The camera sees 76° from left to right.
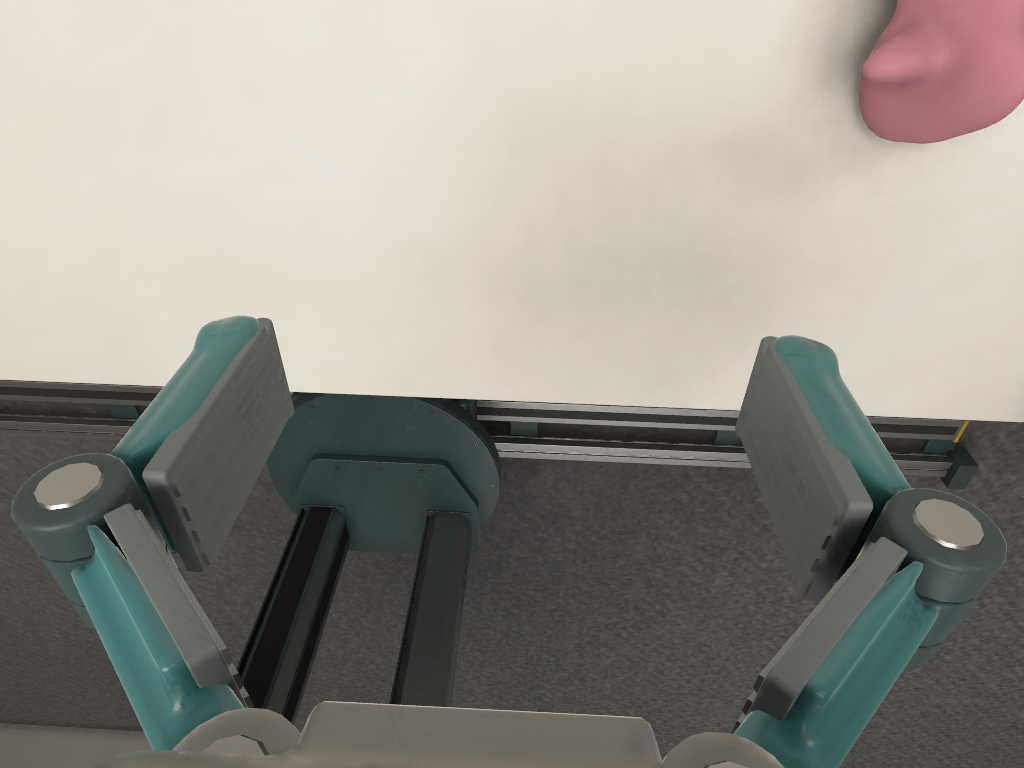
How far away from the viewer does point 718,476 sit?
1.497 m

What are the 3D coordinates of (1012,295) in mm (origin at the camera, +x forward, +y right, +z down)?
(388, 299, -53)

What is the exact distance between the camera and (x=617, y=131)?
0.342 metres

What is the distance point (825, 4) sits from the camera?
302mm

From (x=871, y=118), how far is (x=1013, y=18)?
0.240ft

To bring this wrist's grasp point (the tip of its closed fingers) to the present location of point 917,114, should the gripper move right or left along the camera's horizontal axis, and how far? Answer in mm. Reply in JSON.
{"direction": "right", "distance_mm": 175}

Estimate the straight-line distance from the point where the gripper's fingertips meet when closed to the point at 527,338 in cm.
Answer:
29.0

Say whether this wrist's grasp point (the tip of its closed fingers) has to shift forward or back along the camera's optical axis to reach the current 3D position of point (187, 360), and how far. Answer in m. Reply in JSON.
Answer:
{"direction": "back", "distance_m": 0.018}

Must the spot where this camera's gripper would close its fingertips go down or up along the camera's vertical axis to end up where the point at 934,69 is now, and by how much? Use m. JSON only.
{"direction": "up", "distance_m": 0.122}

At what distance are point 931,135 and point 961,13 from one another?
4.9 cm

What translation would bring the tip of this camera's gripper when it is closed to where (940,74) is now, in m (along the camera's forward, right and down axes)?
(0.123, 0.170, -0.121)

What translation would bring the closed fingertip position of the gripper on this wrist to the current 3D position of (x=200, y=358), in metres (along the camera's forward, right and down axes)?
(-0.019, -0.057, -0.002)

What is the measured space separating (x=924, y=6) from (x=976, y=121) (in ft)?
0.167

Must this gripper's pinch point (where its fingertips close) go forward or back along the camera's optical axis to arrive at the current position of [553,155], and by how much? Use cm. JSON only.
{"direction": "forward", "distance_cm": 21.5}

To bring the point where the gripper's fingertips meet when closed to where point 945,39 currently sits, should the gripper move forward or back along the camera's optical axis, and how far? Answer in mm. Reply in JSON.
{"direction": "forward", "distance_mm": 117}

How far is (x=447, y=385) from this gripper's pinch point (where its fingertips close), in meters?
0.319

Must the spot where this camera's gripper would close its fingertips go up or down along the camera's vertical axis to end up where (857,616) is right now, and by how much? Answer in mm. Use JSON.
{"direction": "down", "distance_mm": 30}

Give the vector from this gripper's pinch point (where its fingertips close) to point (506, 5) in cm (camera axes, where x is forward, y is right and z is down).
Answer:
(17.2, -0.3, -17.7)

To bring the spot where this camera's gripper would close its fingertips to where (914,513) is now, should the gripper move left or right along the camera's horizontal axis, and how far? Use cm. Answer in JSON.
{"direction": "right", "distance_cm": 5.5}

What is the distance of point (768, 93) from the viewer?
1.071 ft
